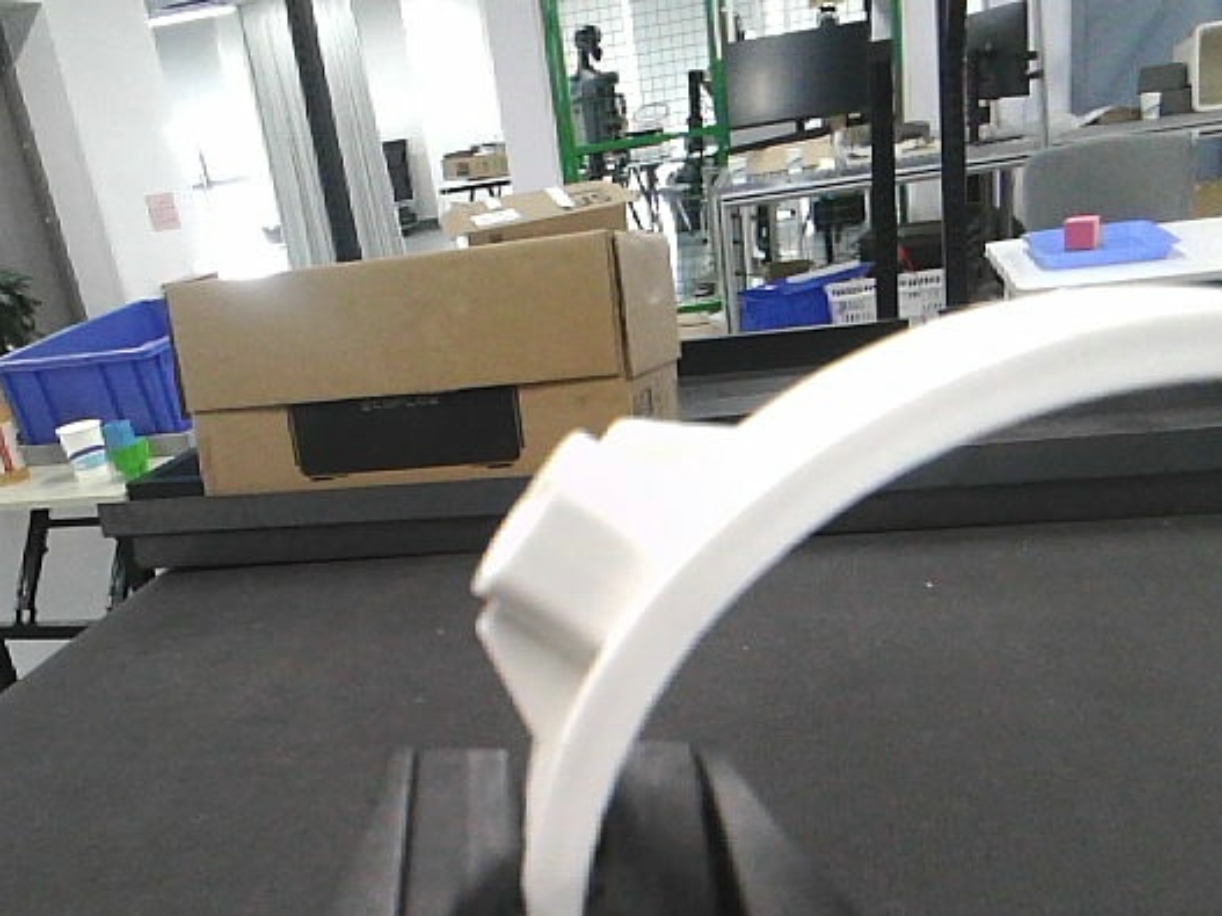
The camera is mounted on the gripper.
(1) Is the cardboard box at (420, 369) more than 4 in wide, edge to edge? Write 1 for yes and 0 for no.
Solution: 1
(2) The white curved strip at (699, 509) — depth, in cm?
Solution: 8.5 cm
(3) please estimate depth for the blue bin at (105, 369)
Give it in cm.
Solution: 178.7 cm
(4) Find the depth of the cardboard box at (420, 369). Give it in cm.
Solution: 107.3 cm
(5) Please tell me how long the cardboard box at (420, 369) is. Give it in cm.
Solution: 48.4 cm
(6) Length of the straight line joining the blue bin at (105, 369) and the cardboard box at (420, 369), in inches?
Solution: 36.2 in
